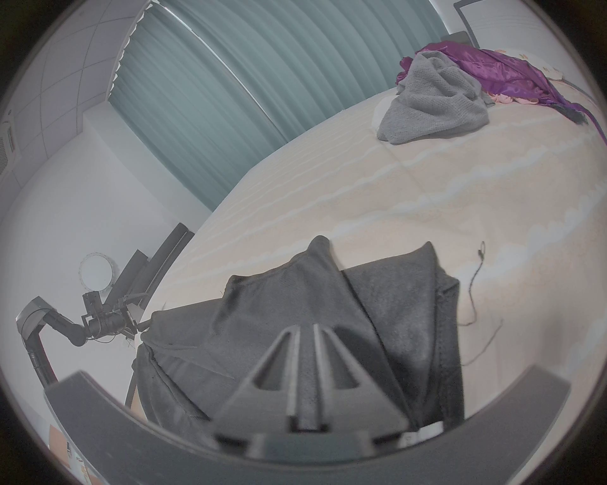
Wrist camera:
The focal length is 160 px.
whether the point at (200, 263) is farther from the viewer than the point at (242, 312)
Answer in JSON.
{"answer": true}
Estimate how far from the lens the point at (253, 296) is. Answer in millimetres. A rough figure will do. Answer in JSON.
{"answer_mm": 176}
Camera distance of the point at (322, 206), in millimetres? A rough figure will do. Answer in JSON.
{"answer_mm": 209}
